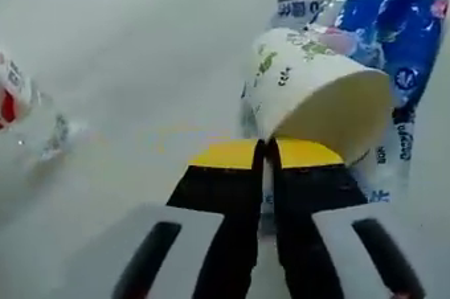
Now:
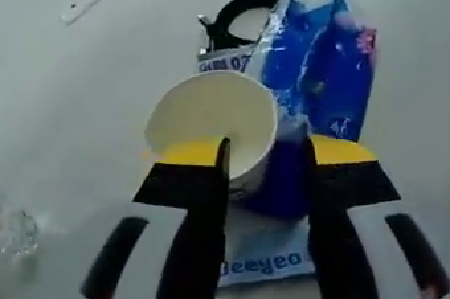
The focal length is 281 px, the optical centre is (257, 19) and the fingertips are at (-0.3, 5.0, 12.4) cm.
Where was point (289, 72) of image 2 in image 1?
[364, 18]
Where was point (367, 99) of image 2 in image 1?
[434, 59]
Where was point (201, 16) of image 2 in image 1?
out of view
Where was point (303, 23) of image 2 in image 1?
out of view
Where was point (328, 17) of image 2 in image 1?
out of view
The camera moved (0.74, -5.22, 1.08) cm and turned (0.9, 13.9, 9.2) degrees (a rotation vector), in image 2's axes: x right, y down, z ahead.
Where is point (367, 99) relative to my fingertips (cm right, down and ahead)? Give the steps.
In image 1: (434, 59)
Lens distortion: too large to triangulate
Depth ≈ 22.6 cm
Right of the camera ≈ 9.6 cm
Down from the camera ≈ 7.0 cm
From the fingertips = (right, down, depth) - fingertips = (9.6, 7.0, 22.6) - (-0.3, 5.0, 12.4) = (9.9, 2.0, 10.2) cm
Between the fingers? no
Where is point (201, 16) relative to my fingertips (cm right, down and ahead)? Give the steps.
In image 1: out of view, so can't triangulate
Depth ≈ 31.2 cm
Right of the camera = (x - centre x) × depth / focal length = (201 - 257) × 31.2 / 281 = -6.2 cm
Down from the camera = (y - centre y) × depth / focal length = (16 - 19) × 31.2 / 281 = -0.3 cm
From the fingertips = (right, down, depth) - fingertips = (-6.2, -0.3, 31.2) - (-0.3, 5.0, 12.4) = (-5.9, -5.3, 18.8) cm
Between the fingers? no
